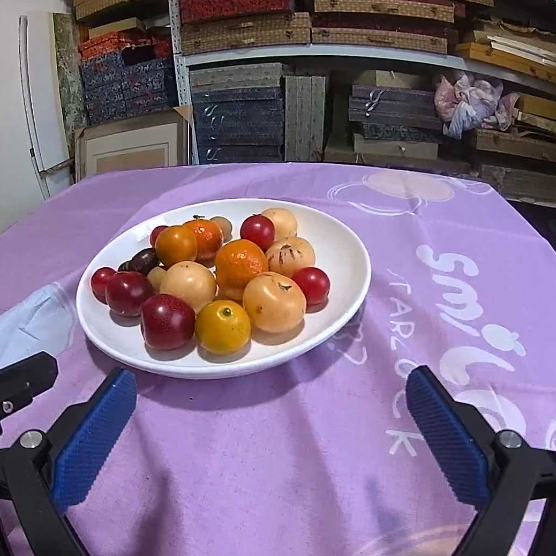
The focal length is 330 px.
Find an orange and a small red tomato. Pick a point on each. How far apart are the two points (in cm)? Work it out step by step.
Orange: at (240, 260), depth ≈ 25.4 cm
Small red tomato: at (310, 284), depth ≈ 25.0 cm
Gap across the image ≈ 5.7 cm
Depth gap = 25.4 − 25.0 = 0.4 cm
Straight-line distance = √(gap across the image² + depth gap²) = √(5.7² + 0.4²) = 5.7 cm
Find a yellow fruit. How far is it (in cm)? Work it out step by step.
Pixel: (223, 327)
Opposite edges: (195, 327), (251, 327)
Size in pixels = 251 − 195 = 56 px
Physical size ≈ 3.8 cm
Depth = focal length × physical size ÷ size in pixels = 330 × 3.8 ÷ 56 = 22.4 cm
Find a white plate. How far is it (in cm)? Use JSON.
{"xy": [345, 268], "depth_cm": 28.6}
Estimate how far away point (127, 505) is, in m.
0.14
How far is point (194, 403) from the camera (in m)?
0.20
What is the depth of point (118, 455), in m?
0.17
